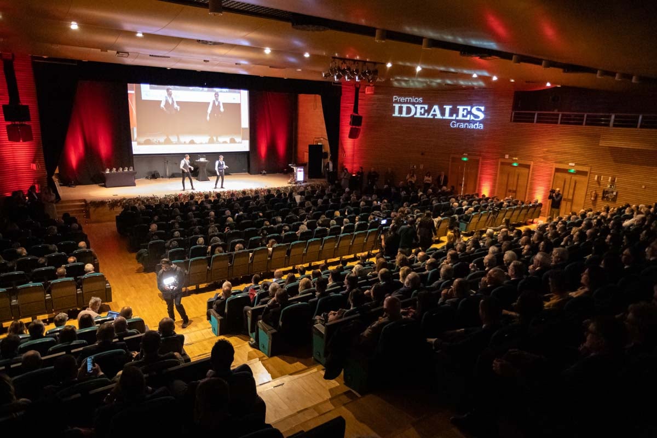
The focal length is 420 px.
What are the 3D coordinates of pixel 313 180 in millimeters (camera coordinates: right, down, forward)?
(-777, -2066, 22281)

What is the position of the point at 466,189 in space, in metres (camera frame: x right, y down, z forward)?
(6.22, -1.35, 18.81)

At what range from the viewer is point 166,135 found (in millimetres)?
19656

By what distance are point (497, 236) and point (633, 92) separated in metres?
8.31

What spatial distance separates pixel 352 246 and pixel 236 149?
13.3 metres

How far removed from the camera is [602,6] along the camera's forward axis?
3.67 m

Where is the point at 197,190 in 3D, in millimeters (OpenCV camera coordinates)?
(-5581, -1200, 17719)

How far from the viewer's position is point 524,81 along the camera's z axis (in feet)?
44.8

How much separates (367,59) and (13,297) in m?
9.32

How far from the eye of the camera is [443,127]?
1911cm

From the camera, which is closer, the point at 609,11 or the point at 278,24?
the point at 609,11

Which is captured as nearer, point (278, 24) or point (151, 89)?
point (278, 24)

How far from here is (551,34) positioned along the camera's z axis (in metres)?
5.19

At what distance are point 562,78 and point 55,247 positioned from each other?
1334 cm

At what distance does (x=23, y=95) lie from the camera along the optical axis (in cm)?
1400

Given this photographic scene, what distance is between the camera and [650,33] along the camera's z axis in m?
4.44

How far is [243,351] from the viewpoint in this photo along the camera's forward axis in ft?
20.2

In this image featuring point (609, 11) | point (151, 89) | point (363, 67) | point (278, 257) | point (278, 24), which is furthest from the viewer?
point (151, 89)

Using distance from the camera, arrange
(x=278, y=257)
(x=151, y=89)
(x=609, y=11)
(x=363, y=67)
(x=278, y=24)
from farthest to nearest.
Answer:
1. (x=151, y=89)
2. (x=363, y=67)
3. (x=278, y=257)
4. (x=278, y=24)
5. (x=609, y=11)

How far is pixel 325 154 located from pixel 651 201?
47.4 ft

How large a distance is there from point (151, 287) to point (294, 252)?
330 centimetres

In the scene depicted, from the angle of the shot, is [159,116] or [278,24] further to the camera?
[159,116]

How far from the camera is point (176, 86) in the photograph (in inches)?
711
